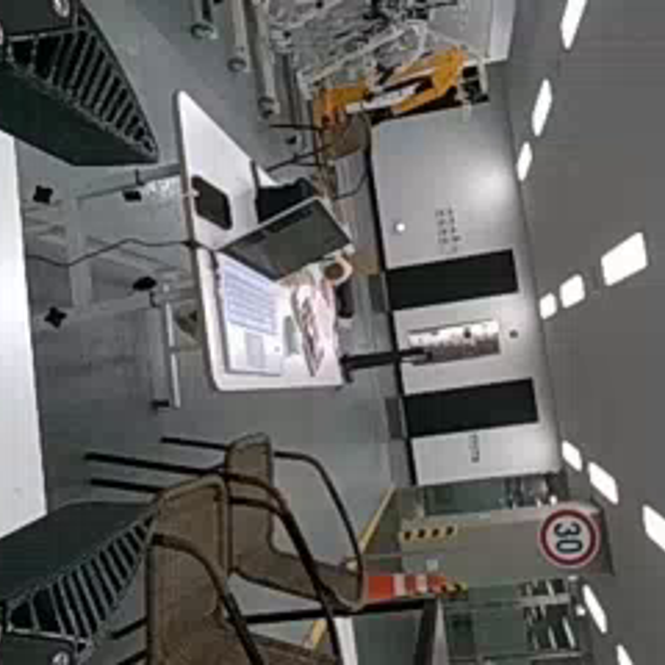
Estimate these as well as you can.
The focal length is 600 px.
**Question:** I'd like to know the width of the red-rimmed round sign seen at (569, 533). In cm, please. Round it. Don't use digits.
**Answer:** forty-six centimetres

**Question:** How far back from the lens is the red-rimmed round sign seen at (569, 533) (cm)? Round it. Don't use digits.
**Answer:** four hundred sixty-one centimetres

